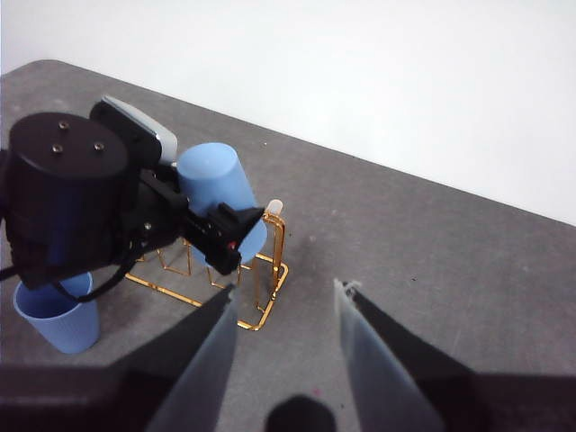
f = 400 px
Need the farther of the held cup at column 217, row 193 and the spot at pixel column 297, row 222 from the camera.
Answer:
the spot at pixel column 297, row 222
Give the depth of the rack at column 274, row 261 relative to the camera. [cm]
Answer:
~54.7 cm
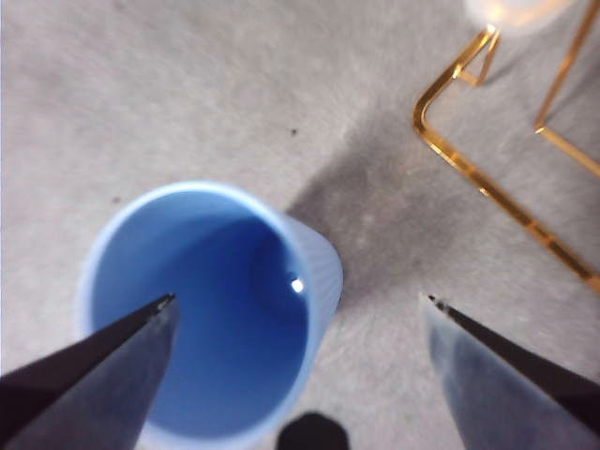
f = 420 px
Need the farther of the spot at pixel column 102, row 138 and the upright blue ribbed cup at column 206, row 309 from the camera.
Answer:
the spot at pixel column 102, row 138
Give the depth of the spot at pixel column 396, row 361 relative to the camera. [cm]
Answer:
~21.8 cm
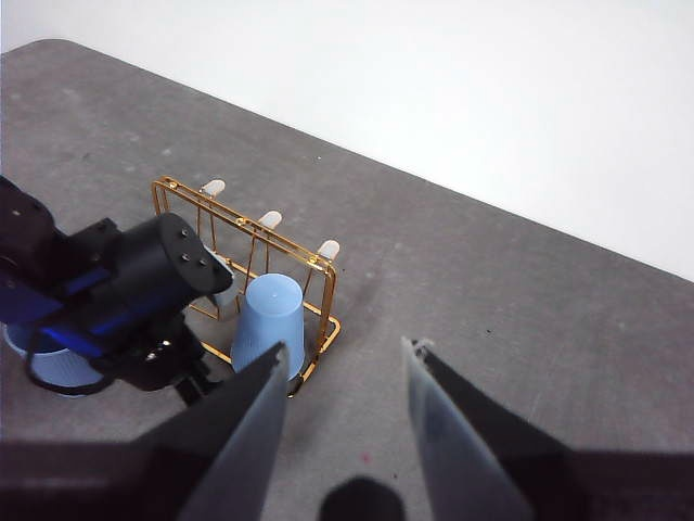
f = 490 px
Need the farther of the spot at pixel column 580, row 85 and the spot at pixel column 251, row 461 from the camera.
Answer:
the spot at pixel column 580, row 85
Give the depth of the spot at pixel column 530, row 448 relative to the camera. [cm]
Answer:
~8.0 cm
